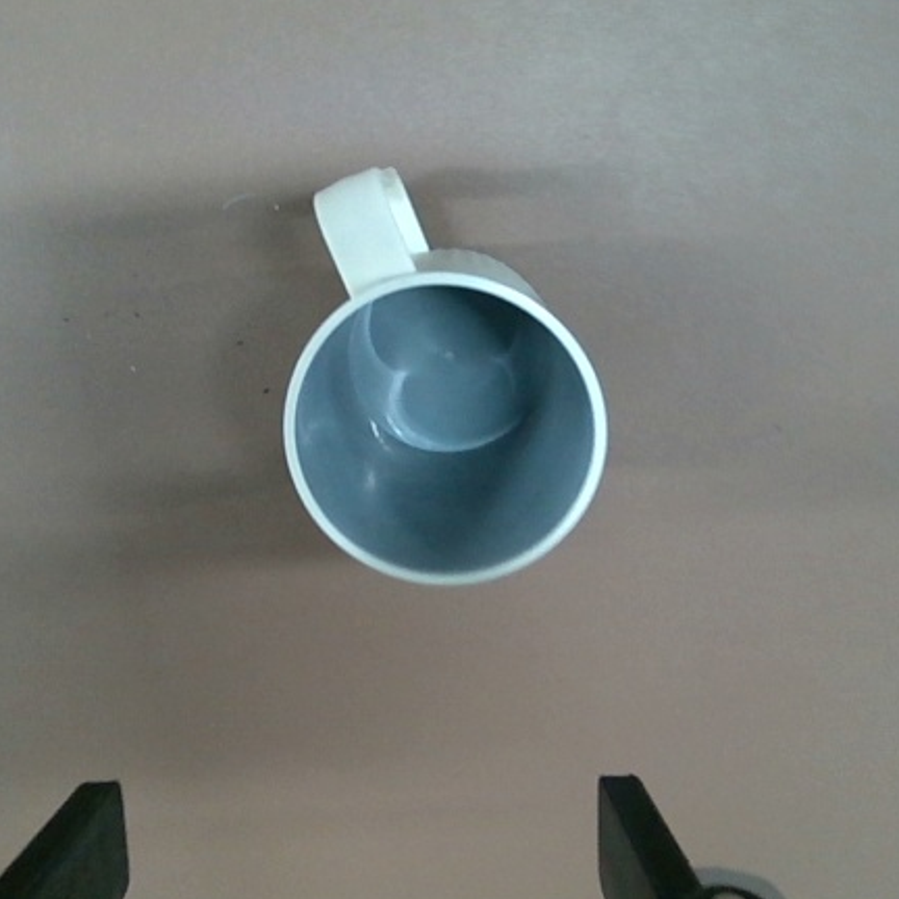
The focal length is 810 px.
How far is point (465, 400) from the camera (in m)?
0.303
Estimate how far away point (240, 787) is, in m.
0.383
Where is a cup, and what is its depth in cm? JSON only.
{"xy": [446, 411], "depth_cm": 30.5}
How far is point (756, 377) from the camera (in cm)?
29.5
